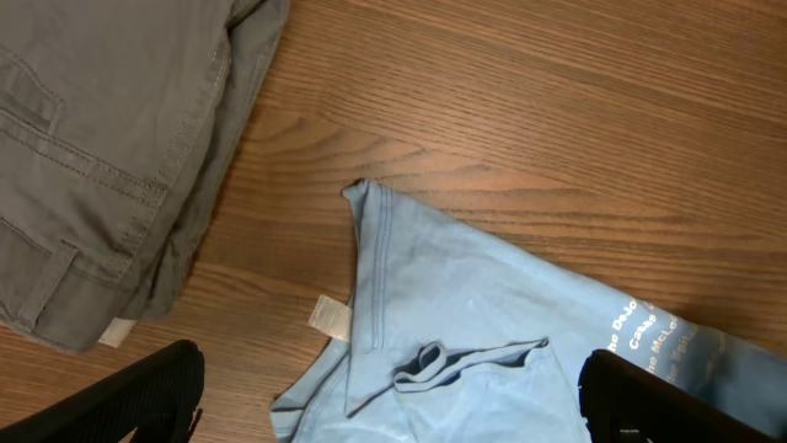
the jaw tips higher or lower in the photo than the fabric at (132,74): lower
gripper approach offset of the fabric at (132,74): 14.0 centimetres
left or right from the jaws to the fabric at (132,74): left
